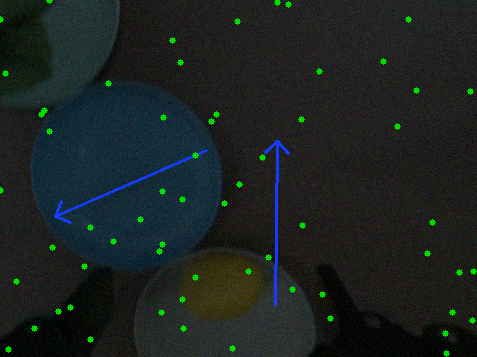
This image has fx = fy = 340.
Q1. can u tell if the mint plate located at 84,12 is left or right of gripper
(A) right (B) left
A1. (B) left

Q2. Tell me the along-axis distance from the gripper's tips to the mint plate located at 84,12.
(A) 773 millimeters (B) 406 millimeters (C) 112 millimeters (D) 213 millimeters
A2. (D) 213 millimeters

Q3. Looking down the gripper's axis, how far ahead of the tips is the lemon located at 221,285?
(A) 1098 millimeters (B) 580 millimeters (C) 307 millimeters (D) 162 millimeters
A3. (D) 162 millimeters

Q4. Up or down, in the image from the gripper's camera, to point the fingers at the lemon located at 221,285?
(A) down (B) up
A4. (A) down

